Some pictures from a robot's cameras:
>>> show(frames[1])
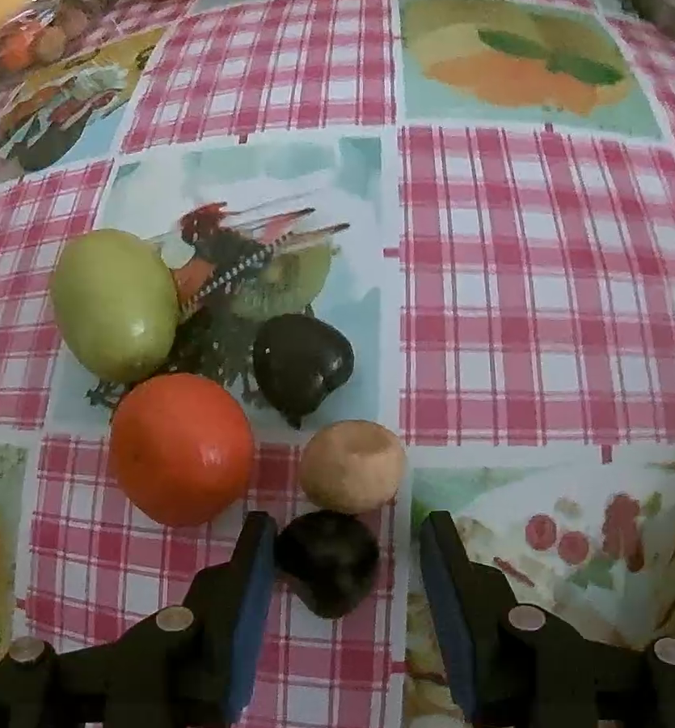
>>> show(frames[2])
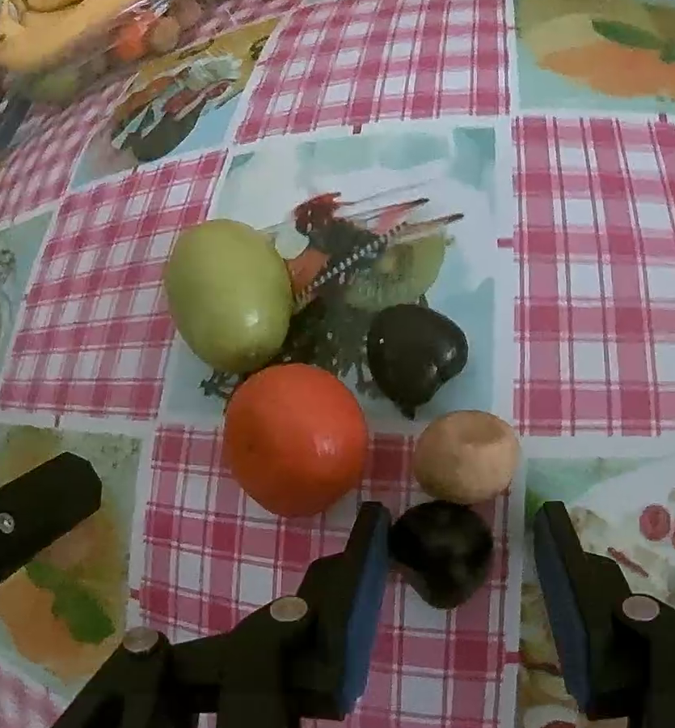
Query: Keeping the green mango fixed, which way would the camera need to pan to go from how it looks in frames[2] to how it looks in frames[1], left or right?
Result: Right.
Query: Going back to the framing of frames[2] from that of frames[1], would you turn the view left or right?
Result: Left.
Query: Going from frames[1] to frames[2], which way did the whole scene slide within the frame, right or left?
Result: Right.
